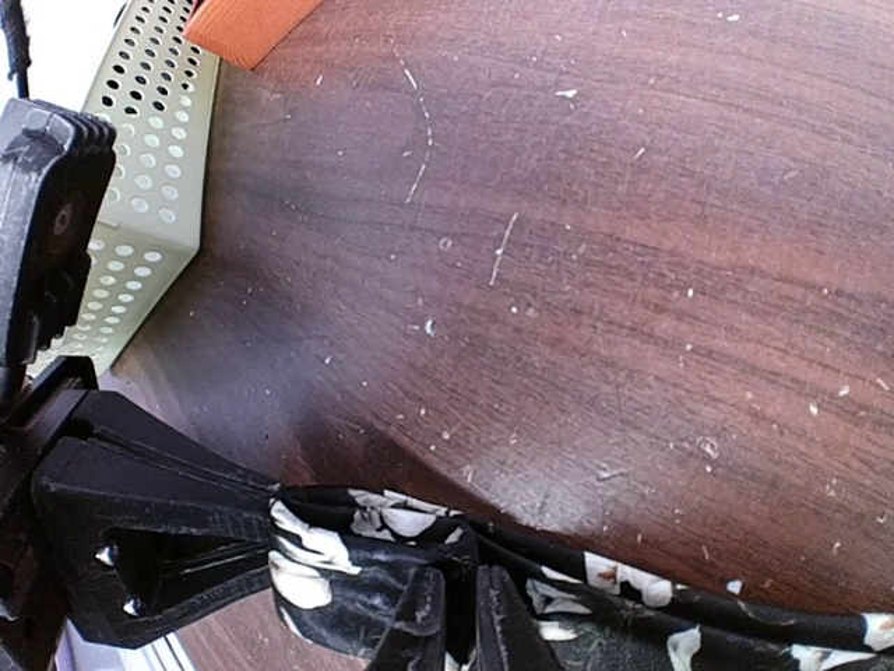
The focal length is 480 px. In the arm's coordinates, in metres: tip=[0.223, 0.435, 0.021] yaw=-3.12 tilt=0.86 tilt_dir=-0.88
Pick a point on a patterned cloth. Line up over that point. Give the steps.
Patterned cloth: pixel (361, 558)
Spot straight below the gripper: (460, 587)
Gap right in the image ≈ -0.015 m
Gap up in the image ≈ 0.007 m
Image right, in the arm's axes = (cos(yaw), sin(yaw)) = (cos(-3.12), sin(-3.12)) = (-1.000, -0.022)
Image up, in the arm's axes = (-sin(yaw), cos(yaw)) = (0.022, -1.000)
Move = gap right × image right + gap up × image up = -0.015 × (-1.000, -0.022) + 0.007 × (0.022, -1.000) = (0.015, -0.007) m
Goal = tip + move = (0.223, 0.435) + (0.015, -0.007) = (0.238, 0.428) m
Length of the move = √(0.015² + (-0.007)²) = 0.017 m
Lined up already (within 0.02 m)? 0.017 < 0.02, so yes
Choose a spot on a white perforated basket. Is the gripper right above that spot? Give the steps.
White perforated basket: pixel (157, 80)
Spot straight below the gripper: (460, 587)
Gap right in the image ≈ -0.178 m
Gap up in the image ≈ 0.227 m
Image right, in the arm's axes = (cos(yaw), sin(yaw)) = (cos(-3.12), sin(-3.12)) = (-1.000, -0.022)
Image up, in the arm's axes = (-sin(yaw), cos(yaw)) = (0.022, -1.000)
Move = gap right × image right + gap up × image up = -0.178 × (-1.000, -0.022) + 0.227 × (0.022, -1.000) = (0.183, -0.223) m
Goal = tip + move = (0.223, 0.435) + (0.183, -0.223) = (0.406, 0.212) m
Length of the move = √(0.183² + (-0.223)²) = 0.288 m
Lined up (within 0.02 m)? 0.288 ≥ 0.02, so no
